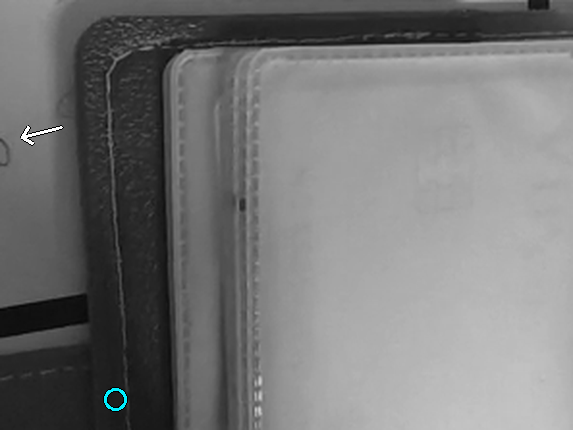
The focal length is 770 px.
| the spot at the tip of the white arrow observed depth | 0.090 meters. |
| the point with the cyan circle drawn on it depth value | 0.099 meters. |
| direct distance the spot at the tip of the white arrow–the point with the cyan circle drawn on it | 0.037 meters. |
